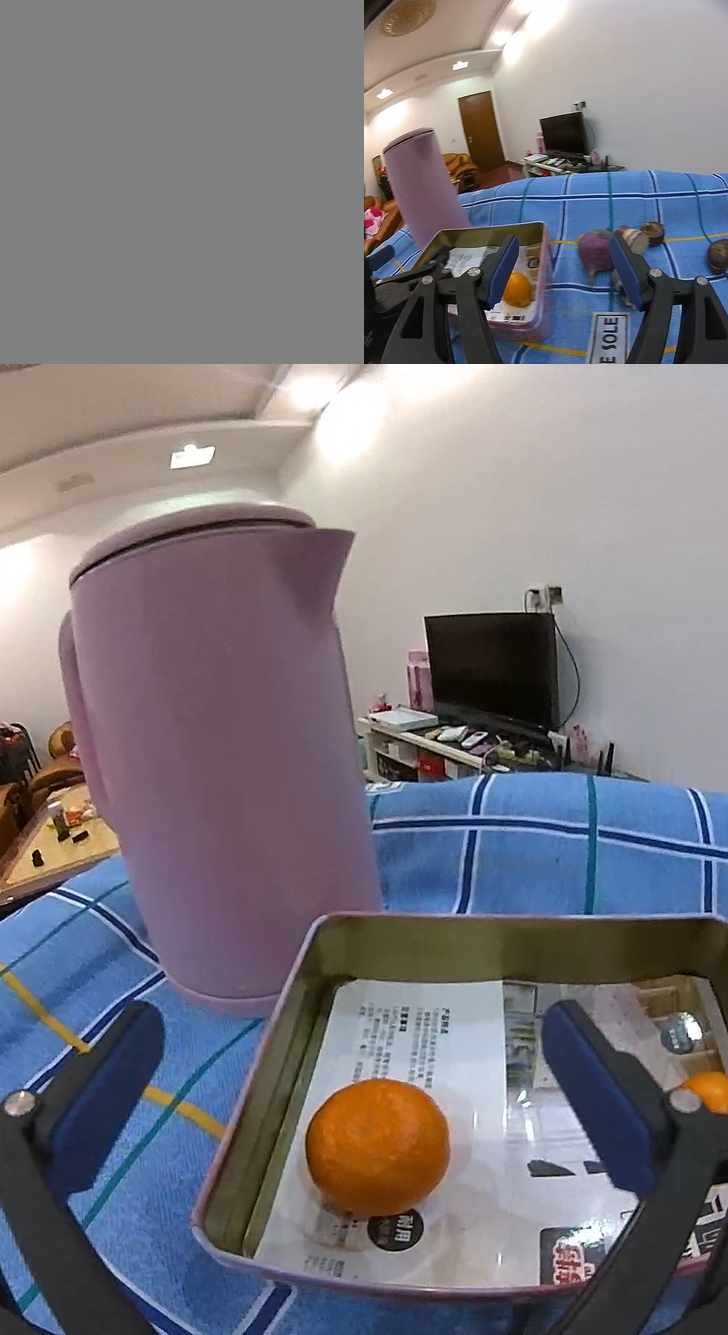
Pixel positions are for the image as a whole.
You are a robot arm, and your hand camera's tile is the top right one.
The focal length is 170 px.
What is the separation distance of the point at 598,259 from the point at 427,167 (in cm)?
29.7

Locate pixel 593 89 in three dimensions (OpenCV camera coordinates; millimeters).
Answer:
(441, -927, 1475)

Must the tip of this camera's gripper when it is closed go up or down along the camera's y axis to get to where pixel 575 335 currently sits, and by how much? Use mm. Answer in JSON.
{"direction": "down", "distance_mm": 99}

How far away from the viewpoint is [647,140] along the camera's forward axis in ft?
3.906

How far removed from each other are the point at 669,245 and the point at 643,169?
132.5 cm

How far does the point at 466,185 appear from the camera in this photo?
307.3cm

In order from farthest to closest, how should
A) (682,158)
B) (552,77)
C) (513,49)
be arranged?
(513,49), (552,77), (682,158)

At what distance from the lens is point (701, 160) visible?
81.9 cm

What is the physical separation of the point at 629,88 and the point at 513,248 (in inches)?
59.18

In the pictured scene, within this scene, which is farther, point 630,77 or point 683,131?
point 630,77

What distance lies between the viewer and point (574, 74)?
160.0cm

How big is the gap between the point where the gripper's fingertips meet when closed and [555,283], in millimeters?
98

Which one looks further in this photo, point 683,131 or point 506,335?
point 683,131

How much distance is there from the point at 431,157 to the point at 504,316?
271 mm

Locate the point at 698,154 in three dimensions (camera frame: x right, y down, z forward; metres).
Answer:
(1.045, -0.215, 0.832)

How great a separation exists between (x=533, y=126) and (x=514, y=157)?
1.440 meters

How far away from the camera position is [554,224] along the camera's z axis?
280mm

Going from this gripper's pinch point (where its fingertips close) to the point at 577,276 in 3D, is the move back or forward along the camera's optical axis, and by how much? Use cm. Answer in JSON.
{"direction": "forward", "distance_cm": 6.0}

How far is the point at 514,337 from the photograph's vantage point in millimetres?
108

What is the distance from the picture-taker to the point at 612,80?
1.257 m

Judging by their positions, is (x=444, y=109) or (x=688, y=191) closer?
(x=688, y=191)

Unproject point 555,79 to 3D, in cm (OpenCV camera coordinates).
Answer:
(8.6, -129.3, 189.6)

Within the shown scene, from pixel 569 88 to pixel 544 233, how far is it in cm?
194.0

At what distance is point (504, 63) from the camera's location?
301.1cm

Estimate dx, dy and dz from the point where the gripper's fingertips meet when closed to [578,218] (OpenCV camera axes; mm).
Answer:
(39, 14, 146)

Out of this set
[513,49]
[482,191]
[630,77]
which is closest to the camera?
[482,191]

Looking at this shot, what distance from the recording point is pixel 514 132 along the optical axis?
3.547 meters
